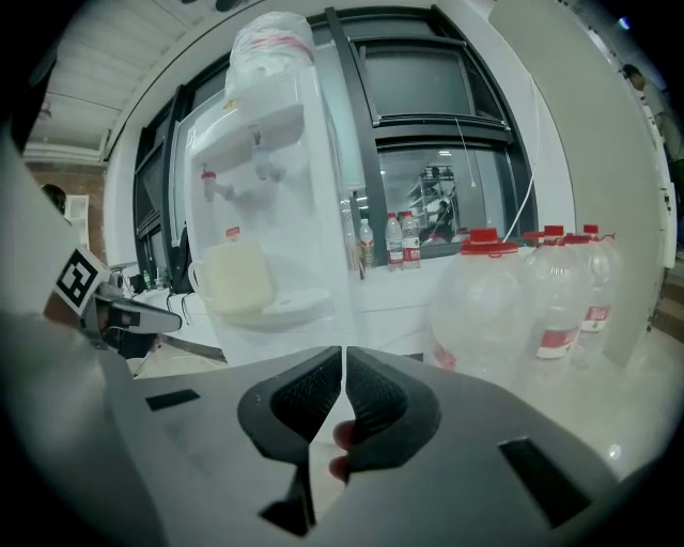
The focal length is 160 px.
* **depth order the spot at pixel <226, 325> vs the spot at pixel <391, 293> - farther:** The spot at pixel <391, 293>.
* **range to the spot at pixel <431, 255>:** 75cm.
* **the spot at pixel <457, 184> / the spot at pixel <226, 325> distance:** 127cm.
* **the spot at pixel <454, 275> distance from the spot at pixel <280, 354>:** 40cm.
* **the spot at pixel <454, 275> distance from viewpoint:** 33cm.
